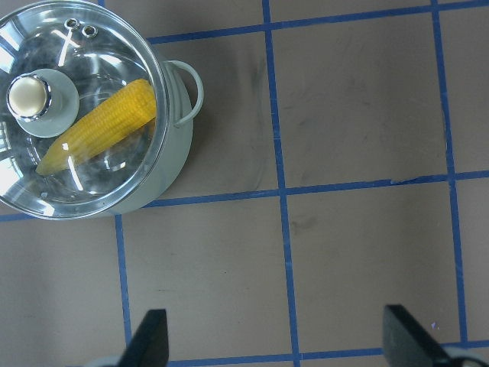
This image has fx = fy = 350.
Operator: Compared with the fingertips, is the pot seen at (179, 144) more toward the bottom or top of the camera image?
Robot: top
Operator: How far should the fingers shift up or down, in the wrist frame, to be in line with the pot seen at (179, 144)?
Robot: 8.0 cm up
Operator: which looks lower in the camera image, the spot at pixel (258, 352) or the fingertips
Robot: the spot at pixel (258, 352)
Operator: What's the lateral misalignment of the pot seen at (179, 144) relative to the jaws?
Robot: 9.8 cm left
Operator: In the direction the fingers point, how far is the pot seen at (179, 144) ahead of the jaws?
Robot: approximately 29.4 cm
